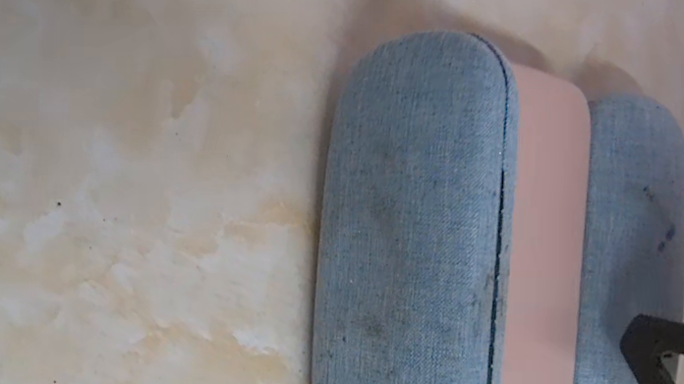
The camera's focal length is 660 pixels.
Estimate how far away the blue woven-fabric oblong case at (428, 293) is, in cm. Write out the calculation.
Physical size ≈ 5.9 cm
Endpoints: (315, 284), (503, 299)
Size in pixels = √((503 − 315)² + (299 − 284)²) = 189 px
Depth = focal length × physical size / size in pixels = 660 × 5.9 / 189 = 20.6 cm
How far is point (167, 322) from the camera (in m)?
0.212
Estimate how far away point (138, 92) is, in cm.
20.4
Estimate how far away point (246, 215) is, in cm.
22.3
